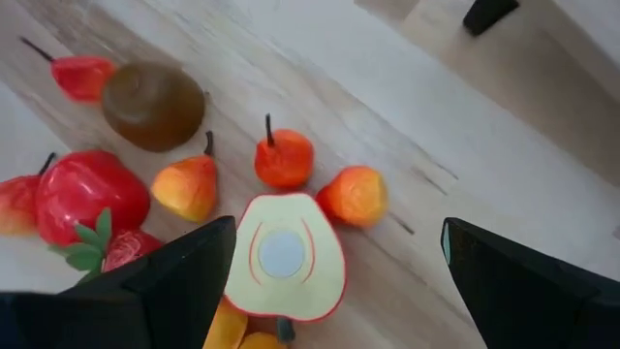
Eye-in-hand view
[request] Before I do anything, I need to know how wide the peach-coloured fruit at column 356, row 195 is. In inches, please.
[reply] 1.2 inches
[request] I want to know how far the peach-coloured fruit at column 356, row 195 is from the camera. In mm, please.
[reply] 139 millimetres
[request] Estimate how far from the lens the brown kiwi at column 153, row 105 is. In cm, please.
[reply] 15.8 centimetres
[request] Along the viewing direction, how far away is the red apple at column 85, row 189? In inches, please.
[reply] 6.3 inches
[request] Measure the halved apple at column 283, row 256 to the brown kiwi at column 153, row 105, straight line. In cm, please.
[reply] 10.0 centimetres
